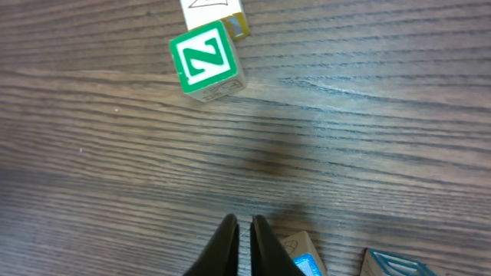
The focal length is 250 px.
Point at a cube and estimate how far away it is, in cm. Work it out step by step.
Pixel: (207, 64)
Edges: (177, 73), (235, 53)
Apparent size = sqrt((235 - 177)**2 + (73 - 53)**2) = 61 px
Real size ~ 3.1 cm
Distance from the camera = focal length * real size / apparent size = 250 * 3.1 / 61 = 12.7 cm
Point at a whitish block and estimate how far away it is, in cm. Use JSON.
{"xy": [297, 244], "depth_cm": 13.1}
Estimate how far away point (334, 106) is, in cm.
14.4
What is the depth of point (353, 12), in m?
0.143
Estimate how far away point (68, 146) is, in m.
0.171
